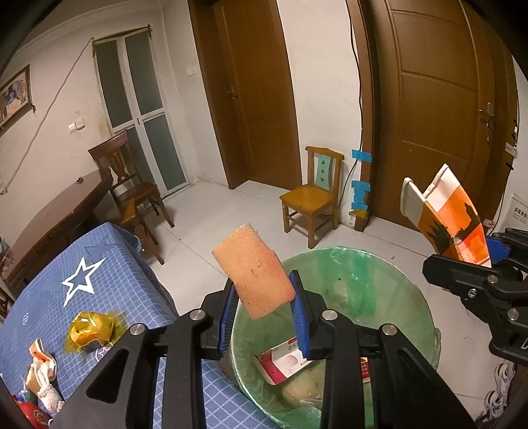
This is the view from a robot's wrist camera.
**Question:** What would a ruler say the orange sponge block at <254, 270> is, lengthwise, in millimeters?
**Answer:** Around 46 mm

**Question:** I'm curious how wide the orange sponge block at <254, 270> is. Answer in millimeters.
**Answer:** Around 26 mm

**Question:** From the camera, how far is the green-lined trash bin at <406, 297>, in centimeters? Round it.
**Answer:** Around 20 cm

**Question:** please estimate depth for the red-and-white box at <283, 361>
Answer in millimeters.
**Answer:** Around 244 mm

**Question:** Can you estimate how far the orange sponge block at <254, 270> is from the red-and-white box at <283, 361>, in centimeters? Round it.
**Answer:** Around 23 cm

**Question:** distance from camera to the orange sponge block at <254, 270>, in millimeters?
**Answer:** Around 100 mm

